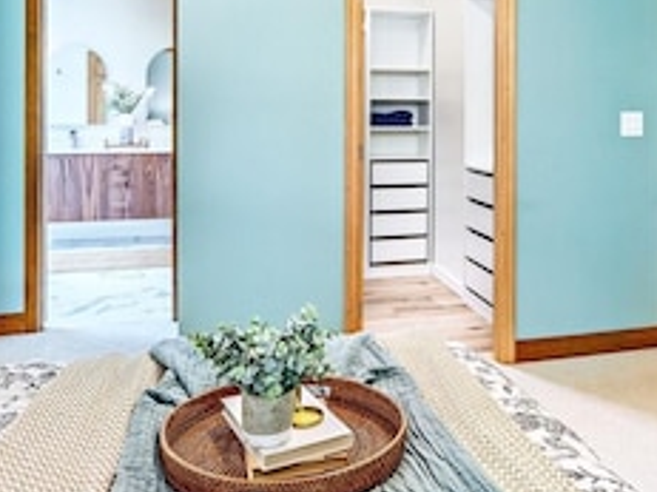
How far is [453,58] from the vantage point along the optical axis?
217 inches

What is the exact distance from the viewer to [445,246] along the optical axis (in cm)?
561

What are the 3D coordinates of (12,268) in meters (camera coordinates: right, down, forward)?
(-1.71, 0.08, 4.59)

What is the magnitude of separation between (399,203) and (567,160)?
221 centimetres

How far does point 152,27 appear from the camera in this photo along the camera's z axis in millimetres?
8085

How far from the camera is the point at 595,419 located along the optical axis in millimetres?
3074

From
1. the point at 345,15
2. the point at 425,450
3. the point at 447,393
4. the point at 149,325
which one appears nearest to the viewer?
the point at 425,450

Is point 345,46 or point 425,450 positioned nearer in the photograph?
point 425,450

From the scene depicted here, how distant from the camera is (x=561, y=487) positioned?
1282mm

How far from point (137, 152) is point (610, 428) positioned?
593cm

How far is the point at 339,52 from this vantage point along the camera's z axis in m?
3.42

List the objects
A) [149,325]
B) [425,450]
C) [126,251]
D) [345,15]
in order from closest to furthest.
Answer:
[425,450]
[345,15]
[149,325]
[126,251]

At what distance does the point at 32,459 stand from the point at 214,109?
2.13m

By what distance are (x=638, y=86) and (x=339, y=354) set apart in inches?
101

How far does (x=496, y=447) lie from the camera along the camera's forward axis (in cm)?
144

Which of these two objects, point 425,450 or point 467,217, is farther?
point 467,217

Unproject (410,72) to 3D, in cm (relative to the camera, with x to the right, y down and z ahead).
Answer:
(67, -138, 576)

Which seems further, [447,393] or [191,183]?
[191,183]

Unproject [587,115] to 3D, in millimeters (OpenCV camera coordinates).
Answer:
(1332, -673, 3668)

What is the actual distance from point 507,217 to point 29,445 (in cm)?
262

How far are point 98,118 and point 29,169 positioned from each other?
3.96 meters

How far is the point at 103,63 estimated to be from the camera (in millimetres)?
8186

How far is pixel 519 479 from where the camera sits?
4.32 feet
